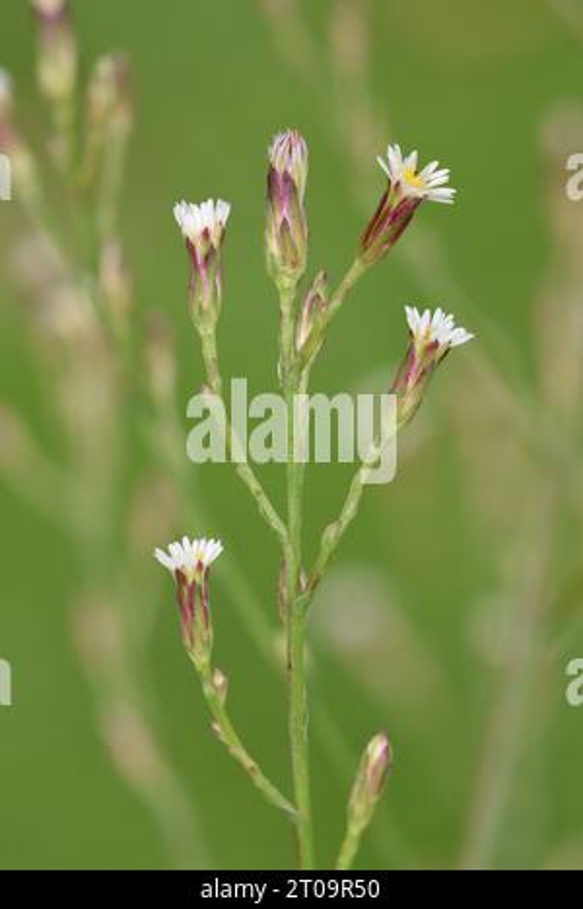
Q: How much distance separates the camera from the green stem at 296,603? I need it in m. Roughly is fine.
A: 0.15 m
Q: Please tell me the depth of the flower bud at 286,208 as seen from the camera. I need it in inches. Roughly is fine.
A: 6 in
